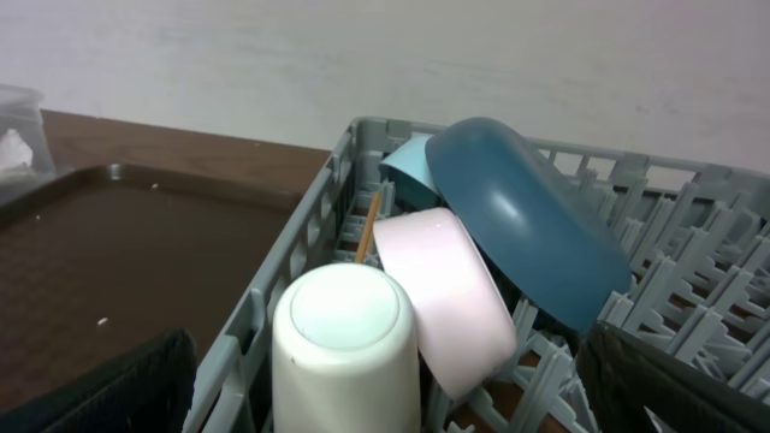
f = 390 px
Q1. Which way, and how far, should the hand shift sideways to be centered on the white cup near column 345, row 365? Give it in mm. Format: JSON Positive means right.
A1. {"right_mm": -13}

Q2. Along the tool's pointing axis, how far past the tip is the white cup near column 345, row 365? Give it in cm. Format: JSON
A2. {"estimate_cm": 3.5}

